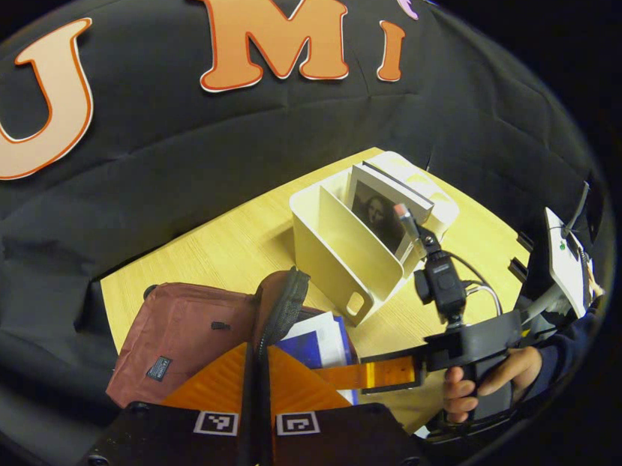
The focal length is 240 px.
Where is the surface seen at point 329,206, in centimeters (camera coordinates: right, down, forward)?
(3.7, -6.0, 47.6)

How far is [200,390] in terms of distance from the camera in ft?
0.231

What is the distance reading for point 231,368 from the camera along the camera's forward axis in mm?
95

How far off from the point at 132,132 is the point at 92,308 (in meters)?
0.505

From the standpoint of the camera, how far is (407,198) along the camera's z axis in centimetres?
36.7

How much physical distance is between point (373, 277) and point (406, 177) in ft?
0.957

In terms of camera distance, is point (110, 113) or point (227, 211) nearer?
point (110, 113)

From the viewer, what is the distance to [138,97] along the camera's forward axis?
240mm

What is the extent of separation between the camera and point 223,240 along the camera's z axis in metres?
0.591

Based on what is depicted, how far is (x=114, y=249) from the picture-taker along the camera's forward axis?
1.411ft

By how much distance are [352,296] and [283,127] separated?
448 mm

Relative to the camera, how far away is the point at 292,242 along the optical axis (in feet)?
1.961

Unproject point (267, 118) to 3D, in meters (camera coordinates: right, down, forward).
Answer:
(-0.078, -0.283, 0.463)

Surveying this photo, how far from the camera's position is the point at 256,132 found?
18.65 inches

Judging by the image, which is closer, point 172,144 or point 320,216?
point 172,144

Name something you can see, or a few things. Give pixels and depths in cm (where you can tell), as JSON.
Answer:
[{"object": "cream bookshelf", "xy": [345, 258]}, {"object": "wooden table", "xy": [229, 250], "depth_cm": 57.0}]

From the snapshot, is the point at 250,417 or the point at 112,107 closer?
the point at 250,417

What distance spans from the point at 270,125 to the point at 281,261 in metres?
0.359
